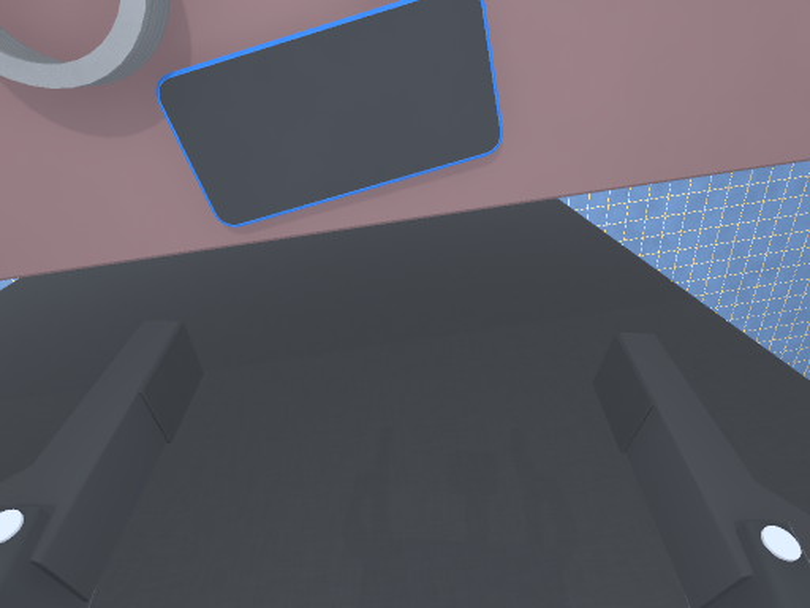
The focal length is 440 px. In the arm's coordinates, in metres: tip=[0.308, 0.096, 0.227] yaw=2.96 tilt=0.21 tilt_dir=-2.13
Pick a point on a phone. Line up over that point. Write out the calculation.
Phone: pixel (337, 108)
Where the gripper would land: (380, 186)
Offset right in the picture ≈ -0.021 m
Offset up in the picture ≈ 0.039 m
Picture right, in the arm's axes = (cos(yaw), sin(yaw)) = (cos(2.96), sin(2.96)) = (-0.984, 0.181)
Picture up, in the arm's axes = (-sin(yaw), cos(yaw)) = (-0.181, -0.984)
Move = offset right * picture right + offset up * picture up = -0.021 * (-0.984, 0.181) + 0.039 * (-0.181, -0.984) = (0.014, -0.042) m
Target = tip + move = (0.308, 0.096) + (0.014, -0.042) = (0.322, 0.054) m
Length of the move = sqrt(0.014^2 + (-0.042)^2) = 0.044 m
Lined up already (within 0.02 m)? 0.044 >= 0.02, so no
